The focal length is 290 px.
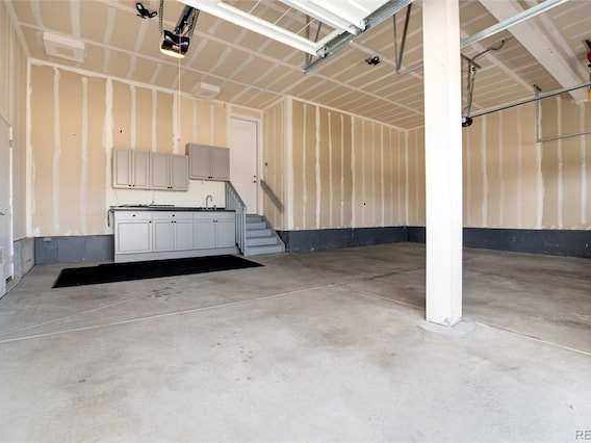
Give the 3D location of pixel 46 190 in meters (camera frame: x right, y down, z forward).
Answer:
(-4.52, -0.56, 5.52)

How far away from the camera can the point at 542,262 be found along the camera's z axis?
533 cm

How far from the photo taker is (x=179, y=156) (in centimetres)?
649

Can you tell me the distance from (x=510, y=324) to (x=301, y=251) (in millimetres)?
5019

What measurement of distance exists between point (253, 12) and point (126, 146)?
12.4 feet

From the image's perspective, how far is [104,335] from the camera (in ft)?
7.54

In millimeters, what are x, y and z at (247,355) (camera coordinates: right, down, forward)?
(-315, 884, 1934)

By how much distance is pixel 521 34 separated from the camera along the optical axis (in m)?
3.74

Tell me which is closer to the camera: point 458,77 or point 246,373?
point 246,373

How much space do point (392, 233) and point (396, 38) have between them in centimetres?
586

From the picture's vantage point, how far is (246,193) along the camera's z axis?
7.66 metres

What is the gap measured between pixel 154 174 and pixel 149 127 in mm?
1039

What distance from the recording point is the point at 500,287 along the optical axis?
3573 mm

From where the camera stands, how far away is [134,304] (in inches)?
121

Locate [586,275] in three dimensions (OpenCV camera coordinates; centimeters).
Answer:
(442, 82, 420)

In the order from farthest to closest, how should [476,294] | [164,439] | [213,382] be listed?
[476,294]
[213,382]
[164,439]

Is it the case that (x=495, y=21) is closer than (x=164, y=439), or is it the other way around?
(x=164, y=439)

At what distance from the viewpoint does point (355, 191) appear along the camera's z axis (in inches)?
326

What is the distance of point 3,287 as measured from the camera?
11.1 ft

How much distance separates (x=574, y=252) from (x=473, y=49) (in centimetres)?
483

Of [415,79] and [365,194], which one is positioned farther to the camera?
[365,194]

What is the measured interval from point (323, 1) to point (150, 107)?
5264 millimetres

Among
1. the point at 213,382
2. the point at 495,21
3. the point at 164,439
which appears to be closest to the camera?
the point at 164,439
